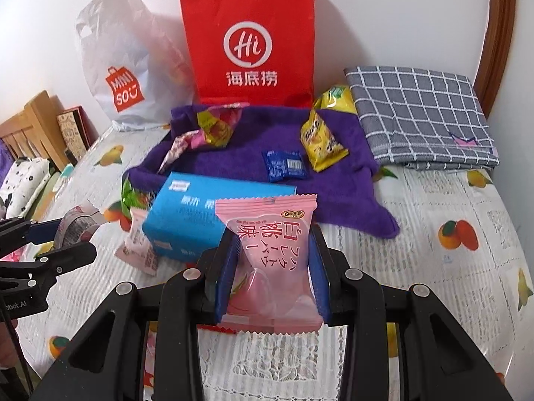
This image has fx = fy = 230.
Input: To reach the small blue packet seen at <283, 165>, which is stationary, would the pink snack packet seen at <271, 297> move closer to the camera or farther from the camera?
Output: Farther.
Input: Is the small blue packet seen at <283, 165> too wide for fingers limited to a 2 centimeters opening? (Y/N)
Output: Y.
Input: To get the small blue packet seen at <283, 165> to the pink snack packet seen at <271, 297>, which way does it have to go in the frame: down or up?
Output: Down.
